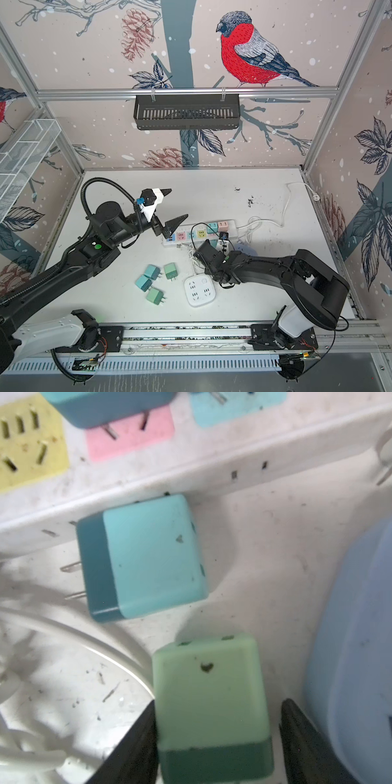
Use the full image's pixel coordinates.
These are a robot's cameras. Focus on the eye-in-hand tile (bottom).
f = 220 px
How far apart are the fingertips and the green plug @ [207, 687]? 28 mm.
